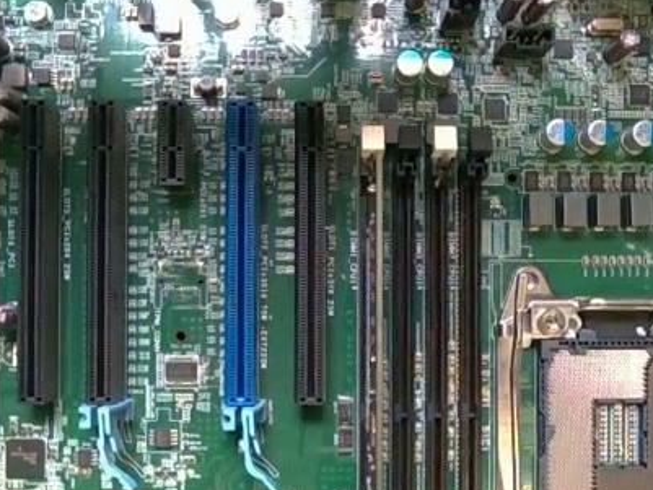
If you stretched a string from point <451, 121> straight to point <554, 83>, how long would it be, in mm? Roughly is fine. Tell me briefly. Close to 36 mm.
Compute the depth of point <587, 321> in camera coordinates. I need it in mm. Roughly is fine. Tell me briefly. 197 mm or so.
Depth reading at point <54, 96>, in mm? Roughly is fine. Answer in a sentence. It's 204 mm away.
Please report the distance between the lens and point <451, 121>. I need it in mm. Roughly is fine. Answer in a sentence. The depth is 200 mm.
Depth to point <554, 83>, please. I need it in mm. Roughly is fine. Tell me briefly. 206 mm.
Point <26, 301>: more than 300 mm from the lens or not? no
